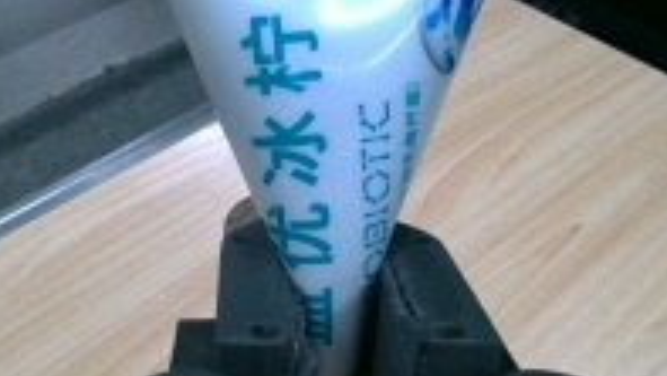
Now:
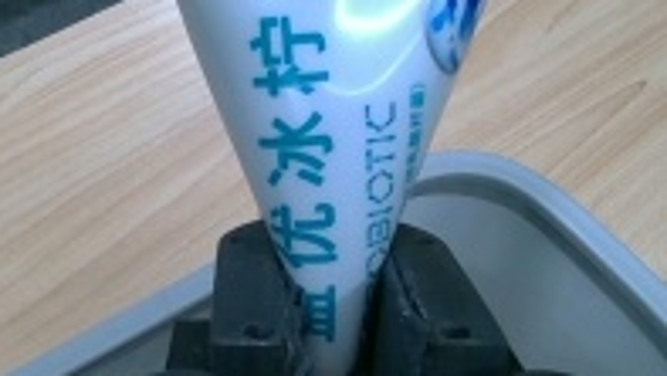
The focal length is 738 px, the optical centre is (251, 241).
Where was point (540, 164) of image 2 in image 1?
[489, 305]
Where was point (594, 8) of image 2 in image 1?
[532, 159]
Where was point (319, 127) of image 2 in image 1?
moved
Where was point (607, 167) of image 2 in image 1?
[548, 306]
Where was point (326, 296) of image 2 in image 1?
moved
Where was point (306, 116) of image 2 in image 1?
moved
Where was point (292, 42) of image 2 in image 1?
moved
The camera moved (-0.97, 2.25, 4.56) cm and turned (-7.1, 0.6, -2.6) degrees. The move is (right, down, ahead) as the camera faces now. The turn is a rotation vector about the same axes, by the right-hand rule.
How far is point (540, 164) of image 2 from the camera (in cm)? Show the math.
Match in image 1: (489, 305)
Lens distortion: small
With the camera's turn undone = (489, 305) rotated by (7.1, -0.6, 2.6) degrees = (479, 224)
Disparity in x = 479 − 540 = -61 px
Pixels from centre = 479 − 251 = 228 px
Depth = (focal length × move right − pixels from centre × move ahead) / disparity = (738 × (-0.97) − 228 × 4.56) / (-61) = (-715.86 − 1039.68) / (-61) = -1755.54 / (-61) = 28.8 cm
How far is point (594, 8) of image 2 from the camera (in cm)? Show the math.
Match in image 1: (532, 159)
Lens distortion: small
With the camera's turn undone = (532, 159) rotated by (7.1, -0.6, 2.6) degrees = (534, 78)
Disparity in y = 78 − 8 = 70 px
Pixels from centre = 78 − 241 = -163 px
Depth = (focal length × move down − pixels from centre × move ahead) / disparity = (738 × 2.25 − (-163) × 4.56) / 70 = (1660.5 − (-743.28)) / 70 = 2403.78 / 70 = 34.3 cm
